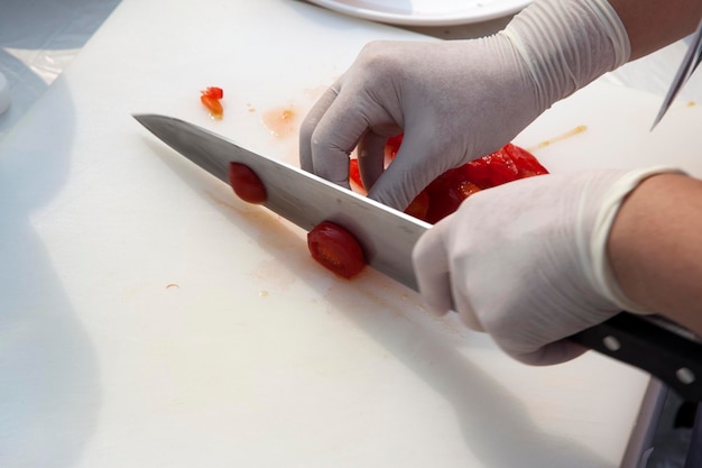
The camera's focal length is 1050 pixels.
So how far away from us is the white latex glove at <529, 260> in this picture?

approximately 513 mm

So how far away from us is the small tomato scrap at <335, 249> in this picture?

approximately 625 mm

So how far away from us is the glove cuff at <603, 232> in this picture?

approximately 482 mm

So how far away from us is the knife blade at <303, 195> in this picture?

approximately 634 mm

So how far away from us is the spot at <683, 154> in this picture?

approximately 696 mm

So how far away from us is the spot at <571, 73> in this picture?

approximately 633 mm

